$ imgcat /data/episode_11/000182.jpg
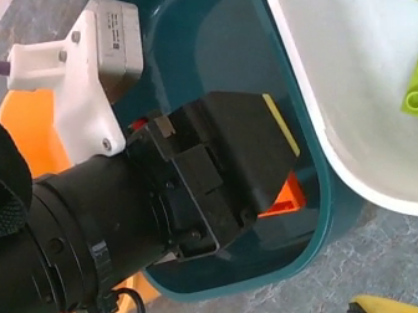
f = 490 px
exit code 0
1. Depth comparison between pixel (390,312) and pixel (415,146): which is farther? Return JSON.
{"answer": "pixel (415,146)"}
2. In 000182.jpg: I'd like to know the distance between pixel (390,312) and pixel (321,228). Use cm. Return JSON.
{"answer_cm": 15.7}
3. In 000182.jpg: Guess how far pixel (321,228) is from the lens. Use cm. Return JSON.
{"answer_cm": 24.0}
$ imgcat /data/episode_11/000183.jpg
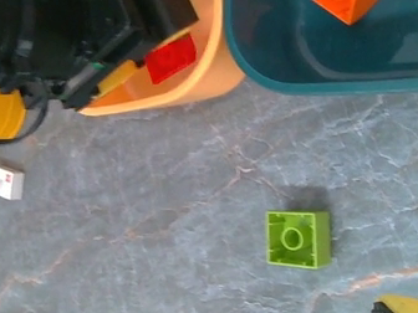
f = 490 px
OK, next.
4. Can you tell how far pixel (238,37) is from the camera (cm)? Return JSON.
{"answer_cm": 27.1}
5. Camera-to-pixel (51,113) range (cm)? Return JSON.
{"answer_cm": 48.8}
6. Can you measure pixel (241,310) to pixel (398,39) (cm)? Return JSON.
{"answer_cm": 20.0}
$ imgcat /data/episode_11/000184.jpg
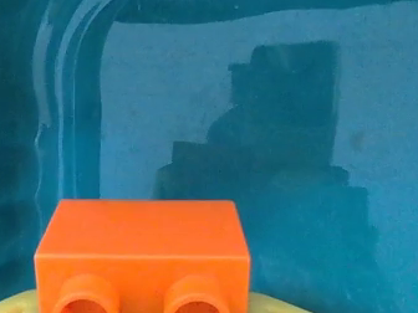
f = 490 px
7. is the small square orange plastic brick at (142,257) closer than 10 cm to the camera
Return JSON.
{"answer": true}
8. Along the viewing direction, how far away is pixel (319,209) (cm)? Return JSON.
{"answer_cm": 12.7}
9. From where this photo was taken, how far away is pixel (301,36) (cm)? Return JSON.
{"answer_cm": 12.0}
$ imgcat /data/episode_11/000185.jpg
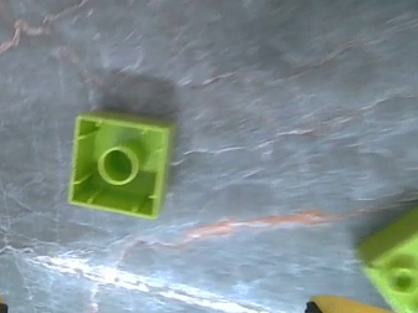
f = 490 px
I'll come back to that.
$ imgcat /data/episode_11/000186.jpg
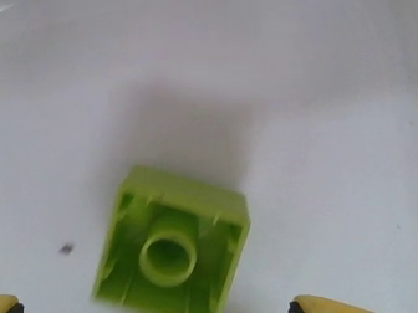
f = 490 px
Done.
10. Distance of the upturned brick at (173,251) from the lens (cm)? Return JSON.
{"answer_cm": 12.2}
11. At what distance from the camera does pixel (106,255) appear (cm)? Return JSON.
{"answer_cm": 11.5}
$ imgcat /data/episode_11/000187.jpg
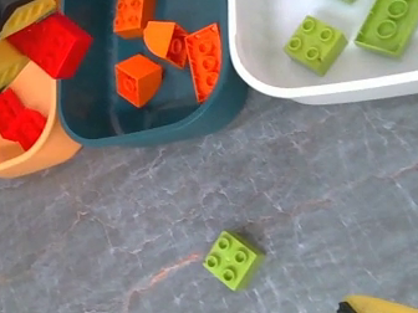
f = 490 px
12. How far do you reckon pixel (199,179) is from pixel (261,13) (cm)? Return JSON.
{"answer_cm": 14.3}
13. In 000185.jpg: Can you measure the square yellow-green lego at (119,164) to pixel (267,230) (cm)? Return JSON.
{"answer_cm": 6.0}
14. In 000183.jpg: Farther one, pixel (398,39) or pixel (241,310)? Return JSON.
{"answer": "pixel (241,310)"}
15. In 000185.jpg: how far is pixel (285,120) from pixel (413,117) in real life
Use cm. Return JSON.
{"answer_cm": 4.3}
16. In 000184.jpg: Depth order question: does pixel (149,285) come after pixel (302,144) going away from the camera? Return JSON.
{"answer": false}
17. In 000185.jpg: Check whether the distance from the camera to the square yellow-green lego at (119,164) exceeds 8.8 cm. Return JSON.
{"answer": true}
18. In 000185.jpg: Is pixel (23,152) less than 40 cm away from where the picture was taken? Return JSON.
{"answer": true}
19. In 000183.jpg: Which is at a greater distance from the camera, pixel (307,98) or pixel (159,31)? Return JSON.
{"answer": "pixel (307,98)"}
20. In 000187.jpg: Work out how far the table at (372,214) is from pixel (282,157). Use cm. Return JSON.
{"answer_cm": 7.5}
